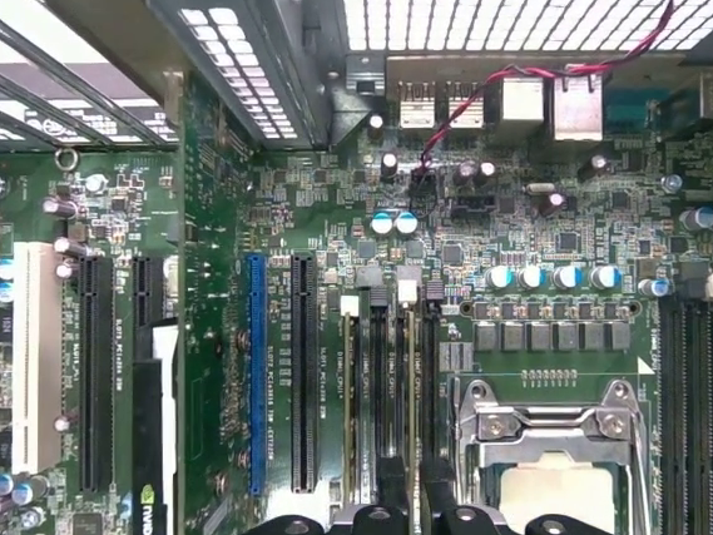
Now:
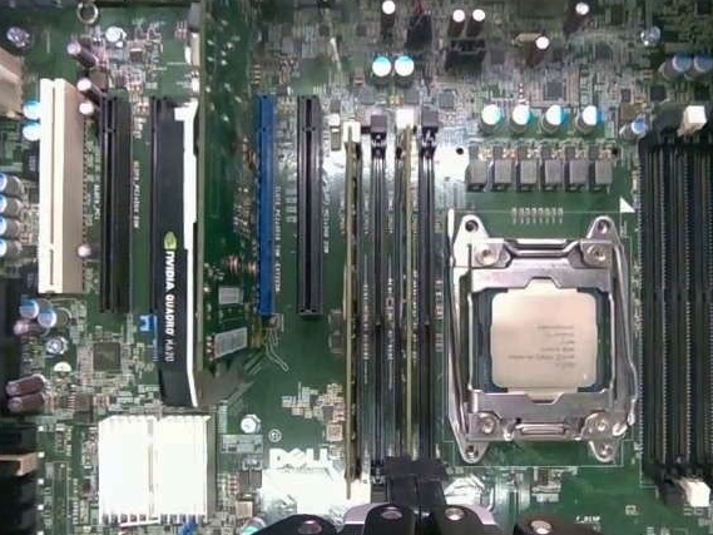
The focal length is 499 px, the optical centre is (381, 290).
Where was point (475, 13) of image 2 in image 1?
[484, 166]
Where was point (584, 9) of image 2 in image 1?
[601, 162]
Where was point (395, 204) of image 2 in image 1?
[397, 371]
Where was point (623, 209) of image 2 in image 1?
[641, 371]
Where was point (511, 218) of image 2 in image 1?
[521, 381]
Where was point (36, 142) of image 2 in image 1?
[10, 304]
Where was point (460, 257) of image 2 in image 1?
[467, 426]
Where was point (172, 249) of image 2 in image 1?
[149, 504]
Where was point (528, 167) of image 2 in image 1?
[540, 329]
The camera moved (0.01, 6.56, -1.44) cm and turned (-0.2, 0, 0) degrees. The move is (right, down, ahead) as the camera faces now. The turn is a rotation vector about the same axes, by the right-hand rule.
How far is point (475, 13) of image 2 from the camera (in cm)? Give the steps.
Match in image 1: (484, 166)
Lens distortion: small
With the camera's turn undone = (484, 166) rotated by (0.2, 0, 0) degrees = (484, 164)
Parallax in y = 164 - 13 = 151 px
Pixels from centre = 164 - 290 = -126 px
Depth = (focal length * move down - pixels from centre * move ahead) / parallax = (499 * 6.56 - (-126) * (-1.44)) / 151 = (3273.44 - 181.44) / 151 = 3092 / 151 = 20.5 cm
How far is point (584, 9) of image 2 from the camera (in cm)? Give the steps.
Match in image 1: (601, 162)
Lens distortion: small
With the camera's turn undone = (601, 162) rotated by (0.2, 0, 0) degrees = (601, 160)
Parallax in y = 160 - 9 = 151 px
Pixels from centre = 160 - 290 = -130 px
Depth = (focal length * move down - pixels from centre * move ahead) / parallax = (499 * 6.56 - (-130) * (-1.44)) / 151 = (3273.44 - 187.2) / 151 = 3086.24 / 151 = 20.4 cm
